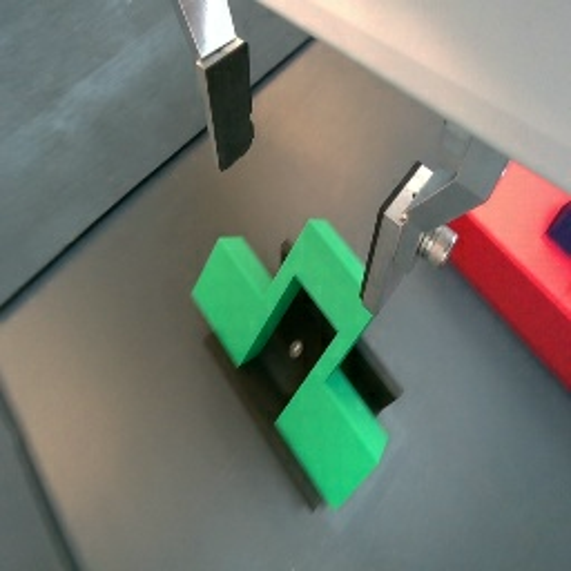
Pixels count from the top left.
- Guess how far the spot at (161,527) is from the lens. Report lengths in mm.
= 258
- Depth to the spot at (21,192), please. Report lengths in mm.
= 295
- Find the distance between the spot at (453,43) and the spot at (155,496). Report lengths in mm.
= 284
